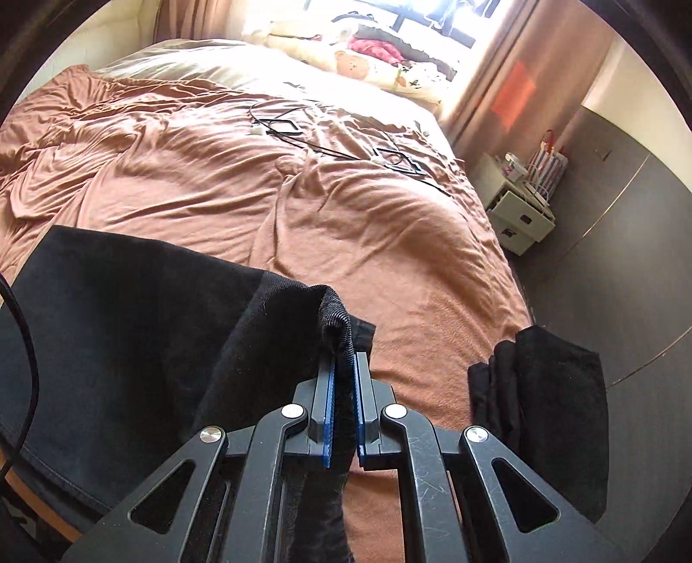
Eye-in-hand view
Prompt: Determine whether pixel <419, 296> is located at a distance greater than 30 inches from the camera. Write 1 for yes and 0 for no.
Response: 0

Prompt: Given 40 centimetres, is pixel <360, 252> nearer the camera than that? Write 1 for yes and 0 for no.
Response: 1

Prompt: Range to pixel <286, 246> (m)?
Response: 0.268 metres

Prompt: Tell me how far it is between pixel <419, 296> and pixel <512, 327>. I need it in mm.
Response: 141 millimetres

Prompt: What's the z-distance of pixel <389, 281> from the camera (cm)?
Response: 28.3 centimetres

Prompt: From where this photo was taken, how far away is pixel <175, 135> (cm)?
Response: 31.2 centimetres

